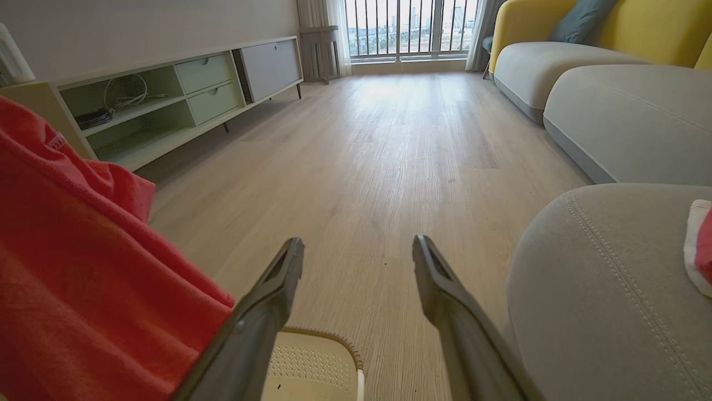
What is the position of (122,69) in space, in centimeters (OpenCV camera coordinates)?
(-93.5, -51.9, 106.8)

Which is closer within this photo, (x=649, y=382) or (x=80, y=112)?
(x=649, y=382)

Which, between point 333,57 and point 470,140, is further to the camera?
point 333,57

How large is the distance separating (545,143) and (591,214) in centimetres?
121.1

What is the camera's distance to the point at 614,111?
85.2cm

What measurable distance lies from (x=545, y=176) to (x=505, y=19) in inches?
73.40

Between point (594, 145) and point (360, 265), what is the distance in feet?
3.05

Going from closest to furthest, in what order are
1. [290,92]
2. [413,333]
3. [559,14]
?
[413,333] < [559,14] < [290,92]

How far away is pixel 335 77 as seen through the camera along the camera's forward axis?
10.849ft

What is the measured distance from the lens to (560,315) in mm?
330

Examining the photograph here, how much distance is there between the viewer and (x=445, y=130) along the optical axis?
1602mm

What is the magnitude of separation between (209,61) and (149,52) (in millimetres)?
335

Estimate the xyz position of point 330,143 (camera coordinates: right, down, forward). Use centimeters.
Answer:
(-14.3, -32.0, 158.6)

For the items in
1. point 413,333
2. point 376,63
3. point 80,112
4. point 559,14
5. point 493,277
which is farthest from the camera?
point 376,63

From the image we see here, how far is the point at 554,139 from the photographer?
1.27 meters

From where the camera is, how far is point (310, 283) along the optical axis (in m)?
0.73

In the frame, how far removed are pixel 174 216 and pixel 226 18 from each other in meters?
1.72

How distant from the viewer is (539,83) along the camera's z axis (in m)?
1.43

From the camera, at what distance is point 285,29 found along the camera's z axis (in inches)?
109.56

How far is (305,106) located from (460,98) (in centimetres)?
128.7

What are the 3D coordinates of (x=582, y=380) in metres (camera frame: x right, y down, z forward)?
(0.237, 0.190, 0.273)

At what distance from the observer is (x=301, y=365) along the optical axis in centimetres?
42.1

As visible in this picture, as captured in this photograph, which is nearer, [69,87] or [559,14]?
[69,87]
